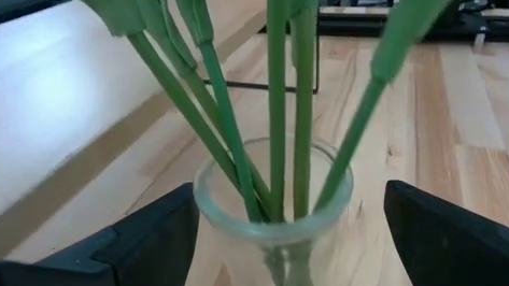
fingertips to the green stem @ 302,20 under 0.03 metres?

no

